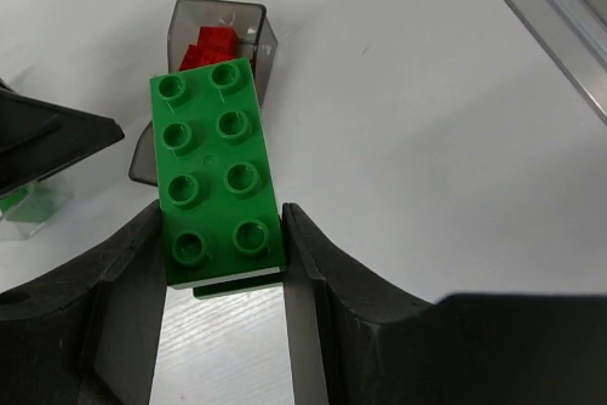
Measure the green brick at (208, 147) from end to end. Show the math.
Physical size ≈ 7.0 cm
Opposite edges: (197, 70), (229, 292)
Apparent size = √((229 - 197)² + (292 - 70)²) = 224 px
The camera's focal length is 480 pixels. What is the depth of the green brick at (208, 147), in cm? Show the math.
Depth = focal length × physical size / apparent size = 480 × 7.0 / 224 = 15.0 cm
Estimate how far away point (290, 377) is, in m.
0.383
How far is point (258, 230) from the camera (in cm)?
13.2
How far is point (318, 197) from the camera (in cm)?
40.3
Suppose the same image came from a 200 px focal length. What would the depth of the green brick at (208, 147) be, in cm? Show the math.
Depth = focal length × physical size / apparent size = 200 × 7.0 / 224 = 6.2 cm
